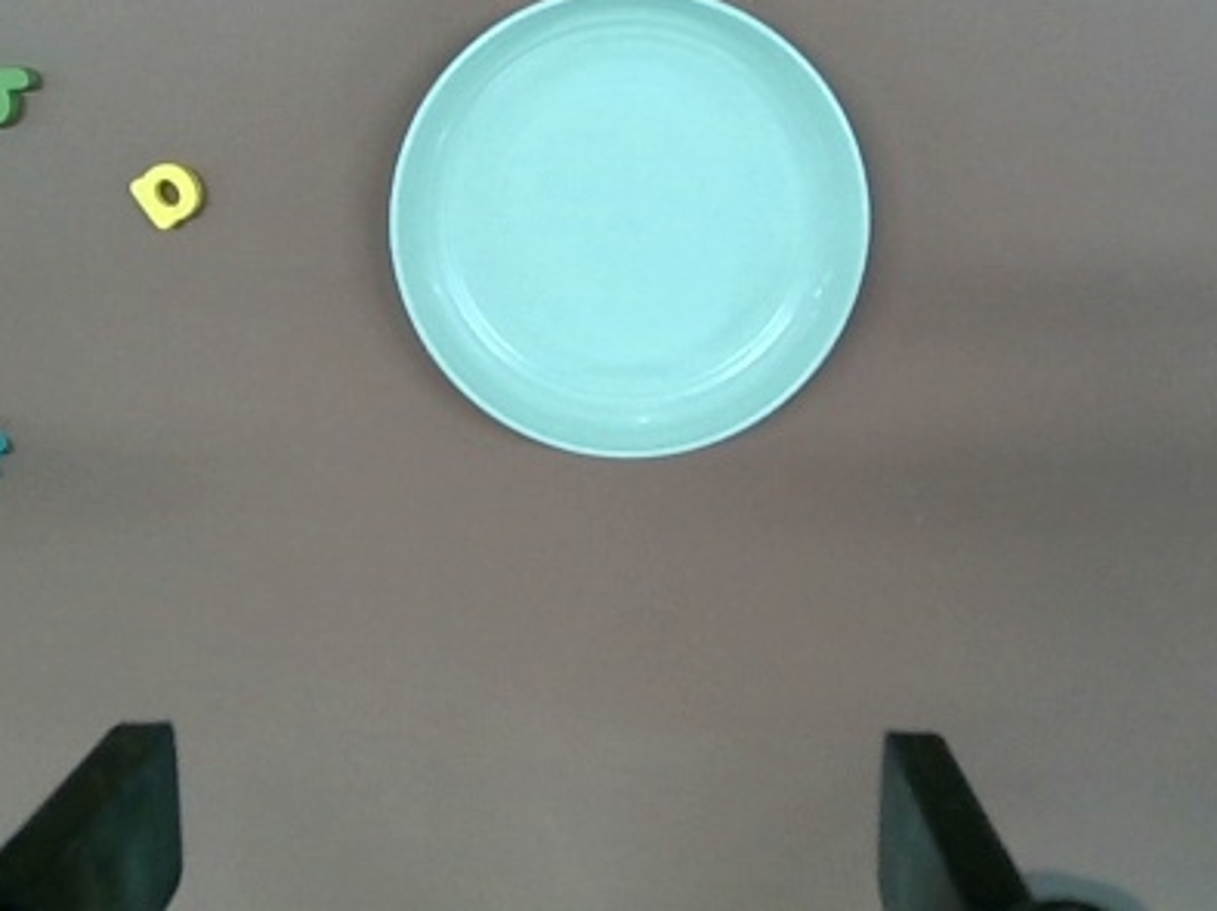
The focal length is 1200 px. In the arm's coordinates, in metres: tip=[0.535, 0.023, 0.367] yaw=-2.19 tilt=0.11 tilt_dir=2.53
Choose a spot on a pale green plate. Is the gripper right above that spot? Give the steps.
Pale green plate: at (631, 220)
Spot straight below the gripper: (583, 267)
Error right in the picture ≈ 0.021 m
Error up in the picture ≈ 0.021 m
Picture right, in the arm's axes = (cos(yaw), sin(yaw)) = (cos(-2.19), sin(-2.19)) = (-0.580, -0.814)
Picture up, in the arm's axes = (-sin(yaw), cos(yaw)) = (0.814, -0.580)
Move = error right · picture right + error up · picture up = 0.021 · (-0.580, -0.814) + 0.021 · (0.814, -0.580) = (0.005, -0.029) m
Goal = tip + move = (0.535, 0.023) + (0.005, -0.029) = (0.540, -0.006) m
Distance to move = √(0.005² + (-0.029)²) = 0.029 m
Lined up (within 0.02 m)? 0.029 ≥ 0.02, so no
